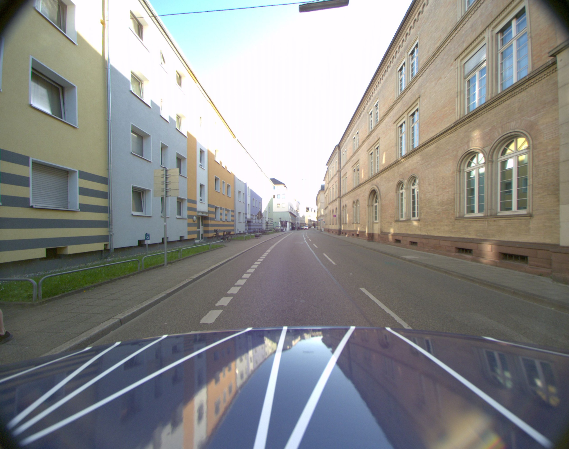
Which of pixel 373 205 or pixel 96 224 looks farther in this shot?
pixel 373 205

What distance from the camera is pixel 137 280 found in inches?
230

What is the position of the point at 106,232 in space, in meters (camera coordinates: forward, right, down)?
(7.75, -6.94, 0.22)

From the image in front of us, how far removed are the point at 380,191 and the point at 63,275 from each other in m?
18.5

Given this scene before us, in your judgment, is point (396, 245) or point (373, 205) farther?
point (373, 205)

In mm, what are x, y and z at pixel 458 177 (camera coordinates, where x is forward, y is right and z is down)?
(8622, 7479, -2133)

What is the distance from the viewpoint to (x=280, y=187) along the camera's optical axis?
218 feet

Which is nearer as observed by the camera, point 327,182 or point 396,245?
point 396,245

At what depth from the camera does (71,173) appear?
21.3ft

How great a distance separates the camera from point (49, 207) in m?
6.13

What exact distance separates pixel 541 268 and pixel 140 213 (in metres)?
15.4

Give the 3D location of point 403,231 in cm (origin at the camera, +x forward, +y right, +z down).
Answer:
(1317, 775, 34)

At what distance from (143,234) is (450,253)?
14.3 metres

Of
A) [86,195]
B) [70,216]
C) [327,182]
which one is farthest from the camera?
[327,182]

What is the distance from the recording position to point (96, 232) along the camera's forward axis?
290 inches

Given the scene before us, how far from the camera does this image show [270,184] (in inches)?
1893

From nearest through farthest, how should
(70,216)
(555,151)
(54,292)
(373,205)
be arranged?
(54,292), (555,151), (70,216), (373,205)

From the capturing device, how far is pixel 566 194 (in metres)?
4.92

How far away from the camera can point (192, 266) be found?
7924 mm

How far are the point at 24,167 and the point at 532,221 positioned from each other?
14359 mm

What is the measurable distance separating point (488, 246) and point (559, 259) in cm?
229

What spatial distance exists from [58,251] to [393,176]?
1750cm

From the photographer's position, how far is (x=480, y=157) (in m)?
7.92
